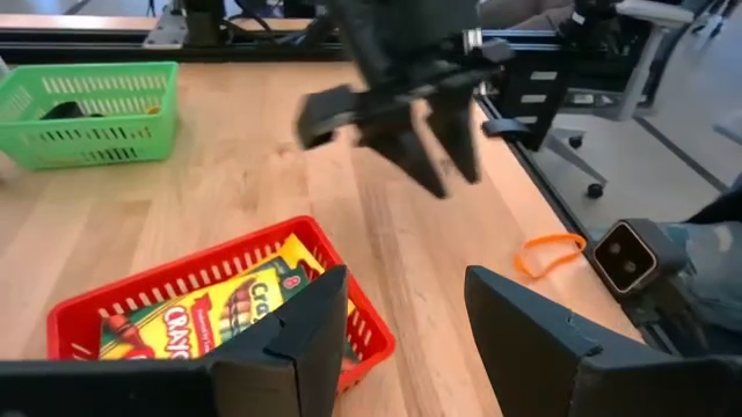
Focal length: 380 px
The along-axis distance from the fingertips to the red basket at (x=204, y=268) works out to eleven centimetres.
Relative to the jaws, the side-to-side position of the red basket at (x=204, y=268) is twelve centimetres left.
